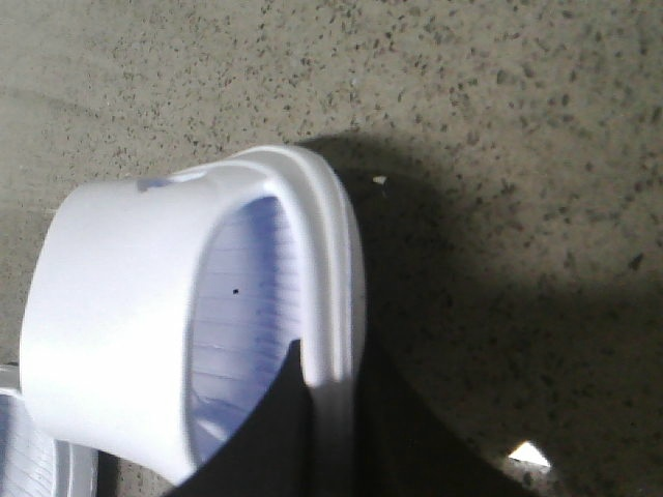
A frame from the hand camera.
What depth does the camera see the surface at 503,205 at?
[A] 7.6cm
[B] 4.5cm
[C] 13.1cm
C
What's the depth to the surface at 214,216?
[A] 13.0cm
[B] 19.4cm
A
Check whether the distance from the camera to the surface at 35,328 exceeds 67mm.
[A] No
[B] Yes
B
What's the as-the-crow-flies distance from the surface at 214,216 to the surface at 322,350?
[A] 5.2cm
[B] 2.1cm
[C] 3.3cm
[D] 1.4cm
A
